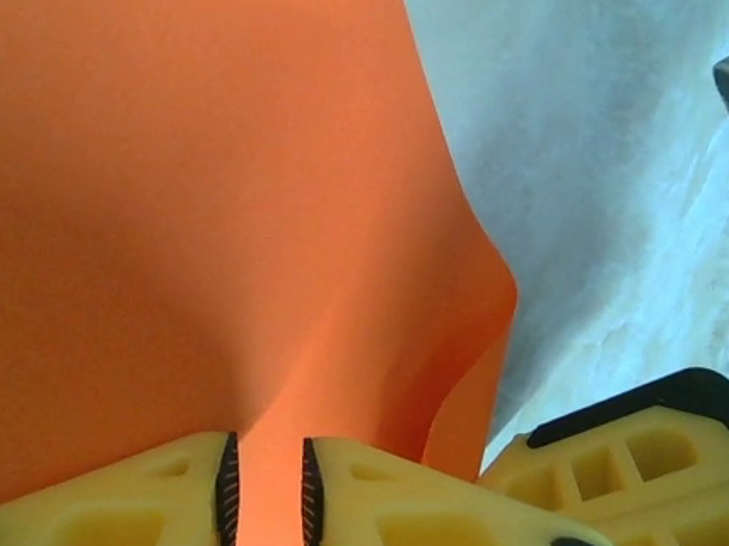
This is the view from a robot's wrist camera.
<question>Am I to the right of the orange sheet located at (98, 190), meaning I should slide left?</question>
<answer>Yep.</answer>
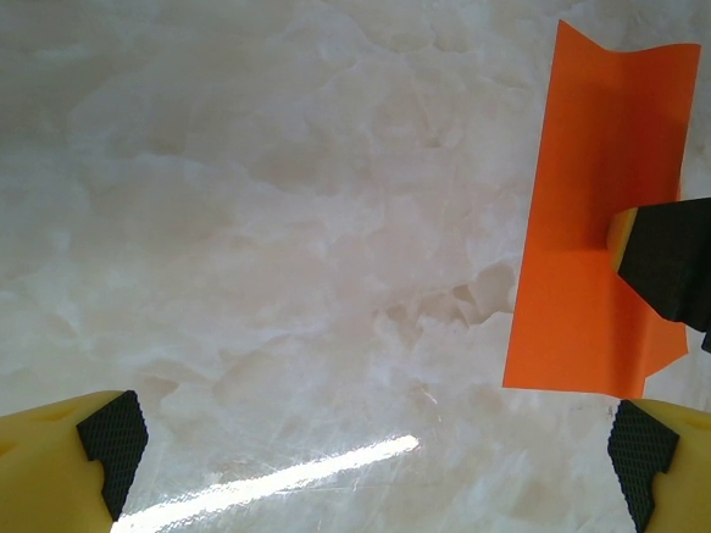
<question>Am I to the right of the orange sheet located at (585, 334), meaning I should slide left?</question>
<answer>Nope.</answer>
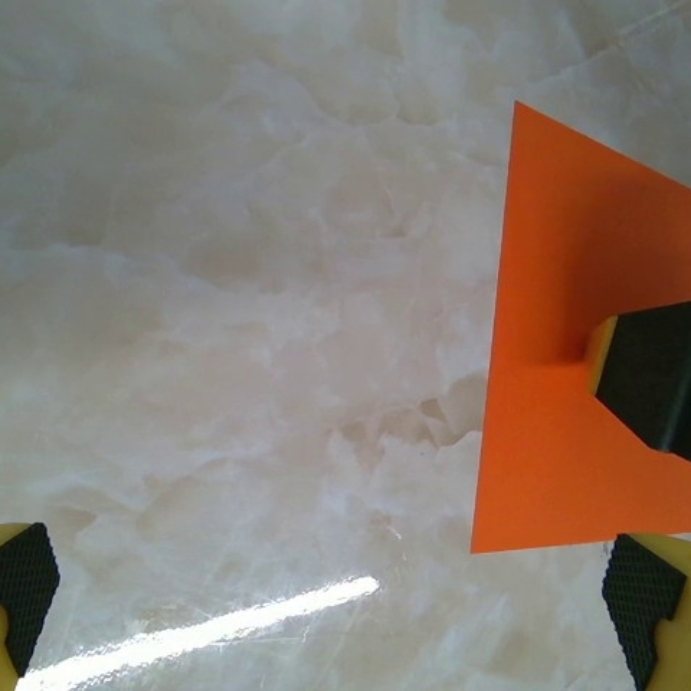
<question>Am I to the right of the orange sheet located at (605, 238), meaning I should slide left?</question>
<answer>Nope.</answer>
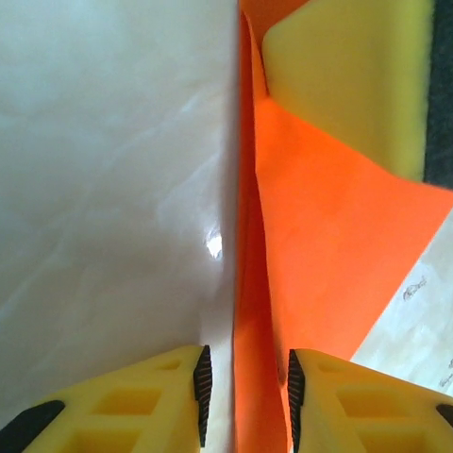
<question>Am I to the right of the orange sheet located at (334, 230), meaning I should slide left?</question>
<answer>Nope.</answer>
